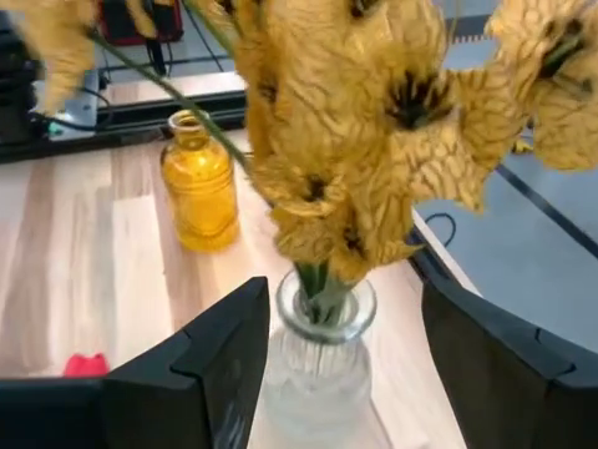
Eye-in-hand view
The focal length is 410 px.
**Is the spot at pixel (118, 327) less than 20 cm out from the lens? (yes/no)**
no

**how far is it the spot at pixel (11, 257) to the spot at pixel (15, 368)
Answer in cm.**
about 12.5 cm

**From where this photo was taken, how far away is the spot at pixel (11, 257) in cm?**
about 38.7 cm

